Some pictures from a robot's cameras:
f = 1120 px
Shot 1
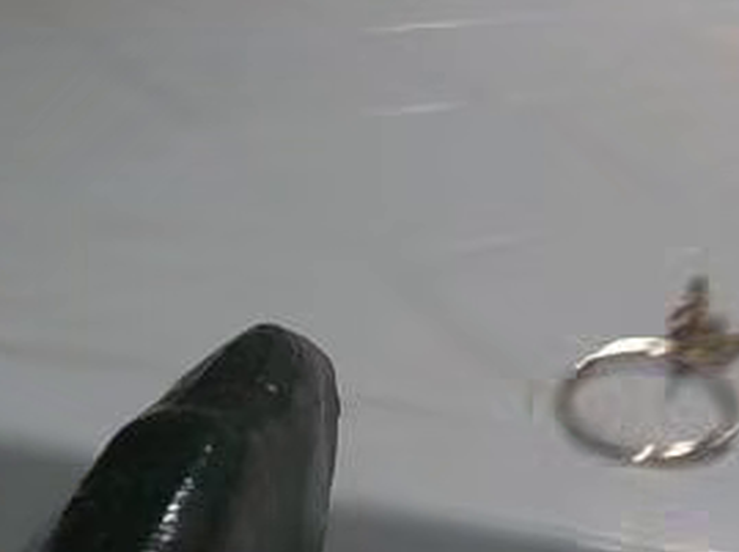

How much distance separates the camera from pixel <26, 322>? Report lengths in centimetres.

29.4 centimetres.

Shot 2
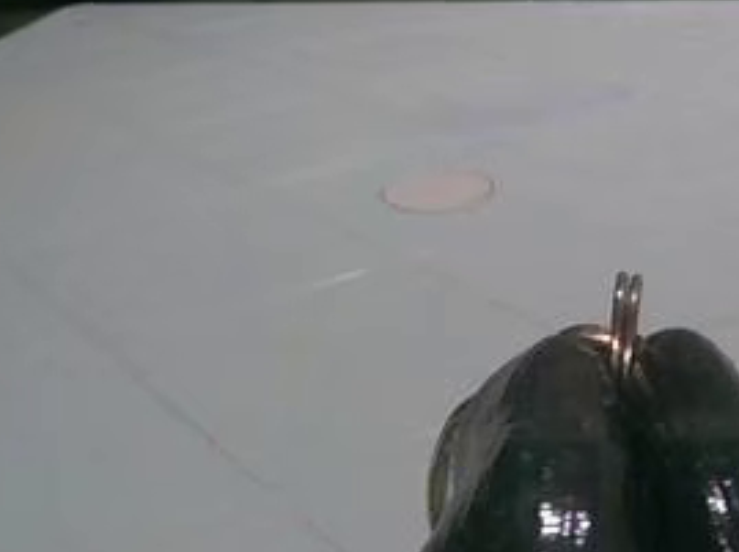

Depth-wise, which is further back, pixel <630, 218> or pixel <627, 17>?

Pixel <627, 17>.

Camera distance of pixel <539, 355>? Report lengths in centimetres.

9.4 centimetres.

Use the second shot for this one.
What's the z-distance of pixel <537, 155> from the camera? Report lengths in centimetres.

51.8 centimetres.

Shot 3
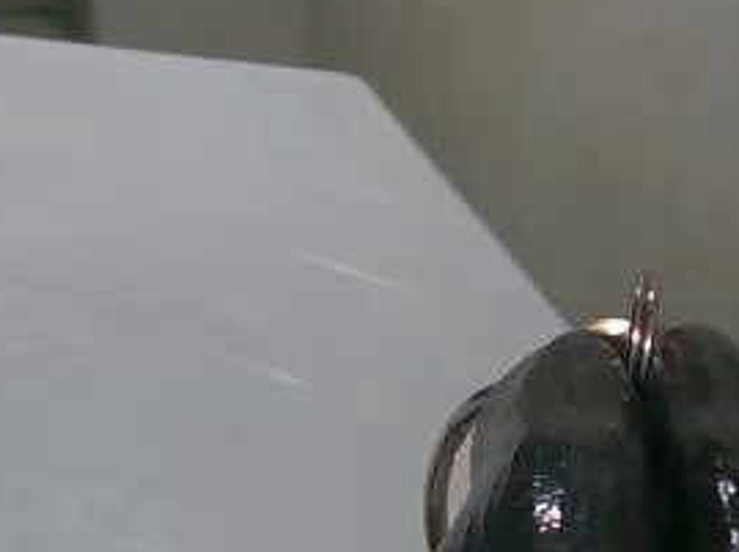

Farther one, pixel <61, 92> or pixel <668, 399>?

Pixel <61, 92>.

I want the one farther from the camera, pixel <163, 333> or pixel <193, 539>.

Pixel <163, 333>.

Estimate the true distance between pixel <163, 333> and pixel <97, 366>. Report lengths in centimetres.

3.7 centimetres.

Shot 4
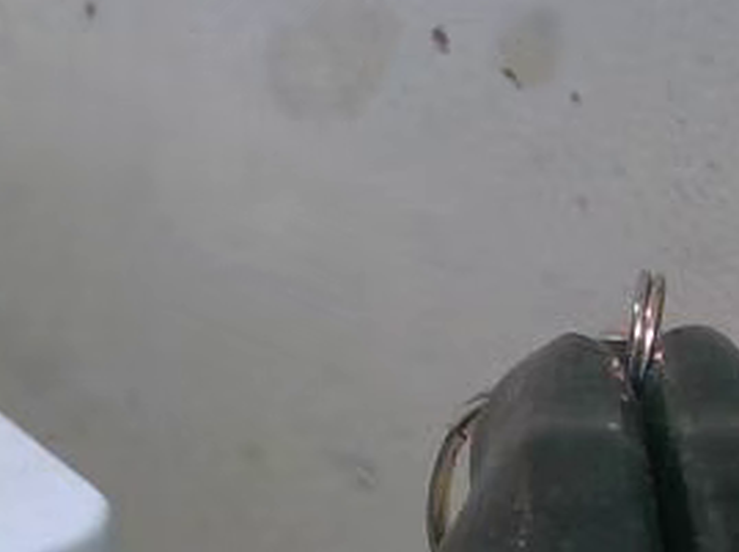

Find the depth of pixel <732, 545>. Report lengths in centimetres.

6.4 centimetres.

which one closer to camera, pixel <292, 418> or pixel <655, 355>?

Pixel <655, 355>.

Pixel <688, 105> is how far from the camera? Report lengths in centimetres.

30.7 centimetres.

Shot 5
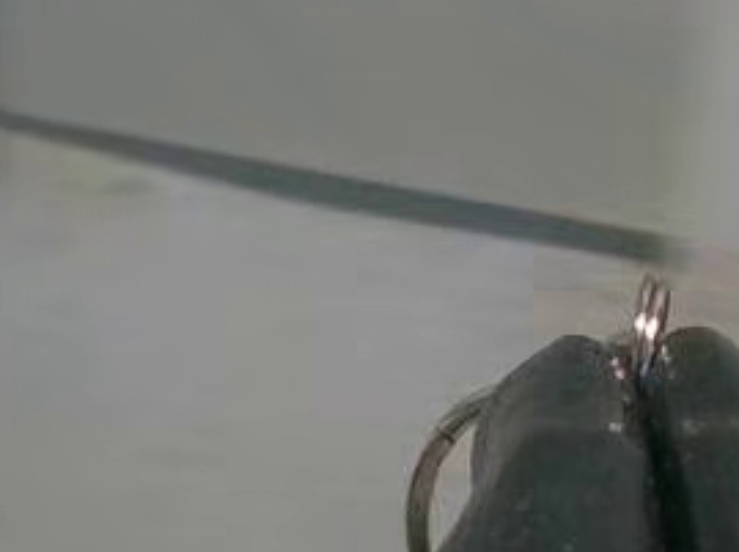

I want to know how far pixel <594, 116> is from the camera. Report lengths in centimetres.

30.6 centimetres.

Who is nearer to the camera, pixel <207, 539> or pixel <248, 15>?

Pixel <248, 15>.

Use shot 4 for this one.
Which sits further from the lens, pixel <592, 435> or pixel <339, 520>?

Pixel <339, 520>.

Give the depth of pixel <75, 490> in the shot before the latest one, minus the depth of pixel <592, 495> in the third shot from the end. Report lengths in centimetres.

30.2 centimetres.

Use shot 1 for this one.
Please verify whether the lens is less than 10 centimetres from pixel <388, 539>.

No.

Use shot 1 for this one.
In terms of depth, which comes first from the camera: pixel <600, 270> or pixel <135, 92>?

Pixel <600, 270>.

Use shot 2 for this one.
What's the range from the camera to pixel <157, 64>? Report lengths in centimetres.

84.6 centimetres.

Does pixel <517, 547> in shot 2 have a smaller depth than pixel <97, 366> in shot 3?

Yes.

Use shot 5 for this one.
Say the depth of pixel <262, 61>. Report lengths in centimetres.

35.3 centimetres.

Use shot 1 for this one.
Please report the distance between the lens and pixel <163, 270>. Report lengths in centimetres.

32.1 centimetres.

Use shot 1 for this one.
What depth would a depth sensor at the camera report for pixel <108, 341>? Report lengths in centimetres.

28.6 centimetres.

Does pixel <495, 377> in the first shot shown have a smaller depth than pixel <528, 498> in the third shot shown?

No.

